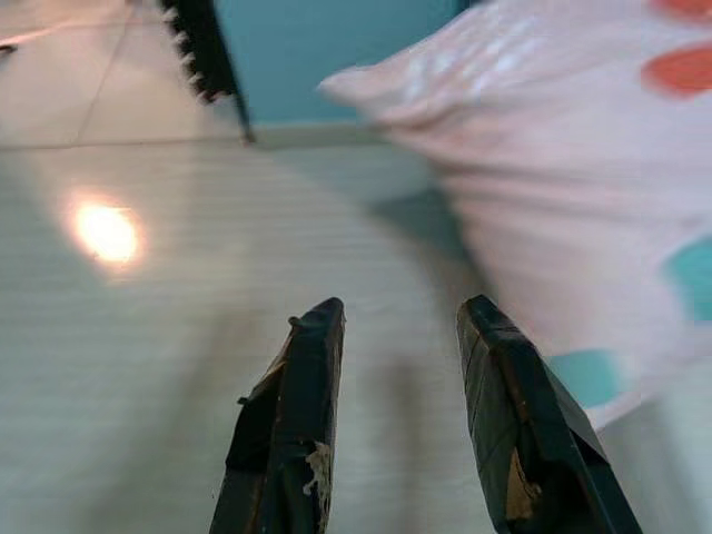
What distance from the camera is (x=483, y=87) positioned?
1.011 feet

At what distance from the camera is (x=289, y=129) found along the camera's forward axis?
3.151 ft

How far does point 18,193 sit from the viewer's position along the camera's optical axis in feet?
3.13

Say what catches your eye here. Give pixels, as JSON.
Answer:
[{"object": "pillow", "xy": [557, 134]}]

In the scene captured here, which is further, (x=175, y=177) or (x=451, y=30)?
(x=175, y=177)

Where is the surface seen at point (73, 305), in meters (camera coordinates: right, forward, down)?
(-0.529, 0.844, 0.084)

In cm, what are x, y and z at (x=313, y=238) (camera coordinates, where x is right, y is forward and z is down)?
(-8.4, 87.9, -4.2)

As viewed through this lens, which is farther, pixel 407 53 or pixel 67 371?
pixel 67 371

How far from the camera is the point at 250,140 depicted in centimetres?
103.2

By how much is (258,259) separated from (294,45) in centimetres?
39.6

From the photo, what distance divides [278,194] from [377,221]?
21.7cm

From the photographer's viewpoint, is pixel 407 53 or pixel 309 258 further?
pixel 309 258

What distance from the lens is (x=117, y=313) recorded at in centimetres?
83.4

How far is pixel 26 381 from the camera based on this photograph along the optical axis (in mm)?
812

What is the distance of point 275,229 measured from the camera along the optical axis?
0.89m

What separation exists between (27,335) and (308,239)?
1.792 feet

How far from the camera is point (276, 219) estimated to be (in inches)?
35.61

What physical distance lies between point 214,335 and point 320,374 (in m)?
0.79
